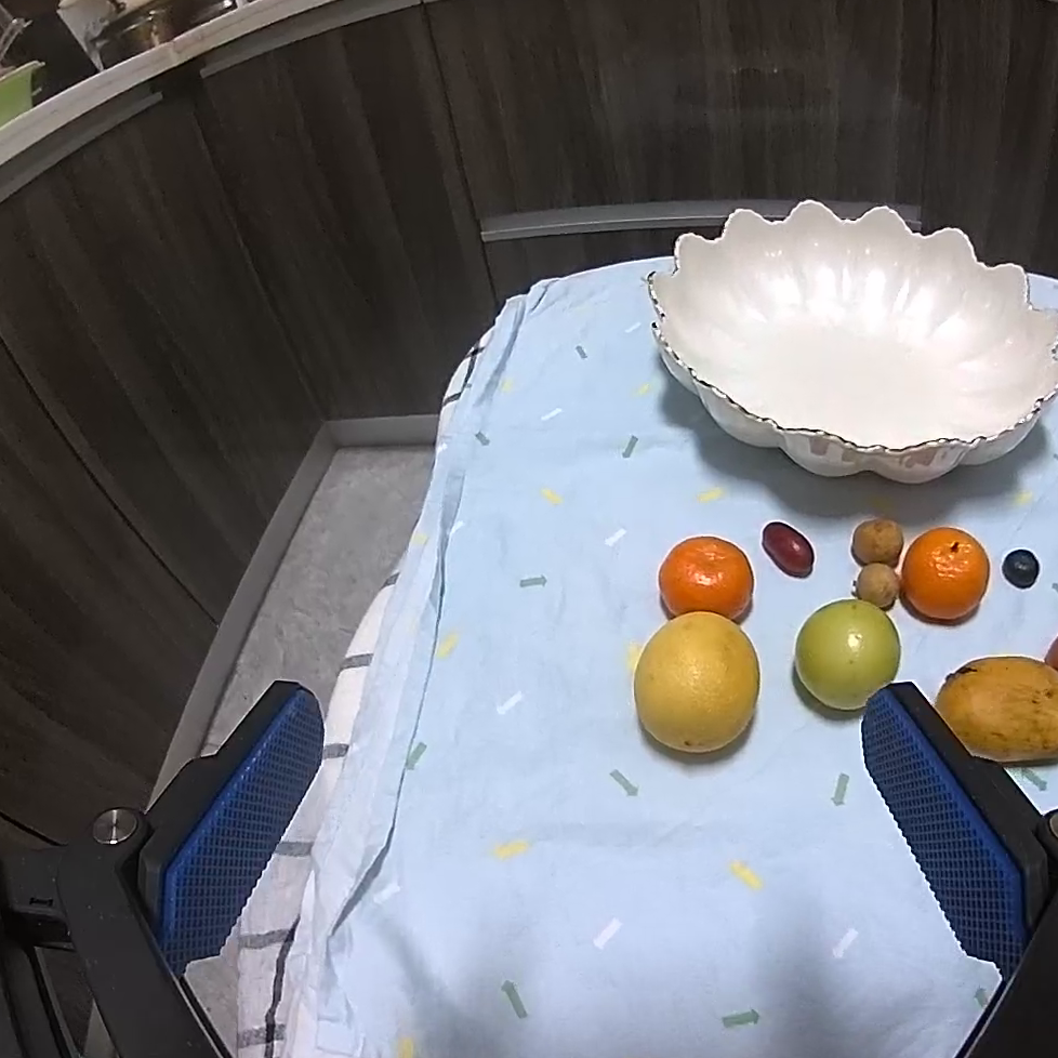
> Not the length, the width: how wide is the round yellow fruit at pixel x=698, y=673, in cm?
My estimate is 5.1 cm.
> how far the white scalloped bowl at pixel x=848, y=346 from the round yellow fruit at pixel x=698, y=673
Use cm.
Looks like 31.0 cm.
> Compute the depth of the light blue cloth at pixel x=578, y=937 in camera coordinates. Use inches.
About 8.9 in.
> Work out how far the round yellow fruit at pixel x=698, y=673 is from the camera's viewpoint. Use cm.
Around 25.4 cm.
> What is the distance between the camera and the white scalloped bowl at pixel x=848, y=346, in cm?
The white scalloped bowl at pixel x=848, y=346 sits about 45.7 cm away.
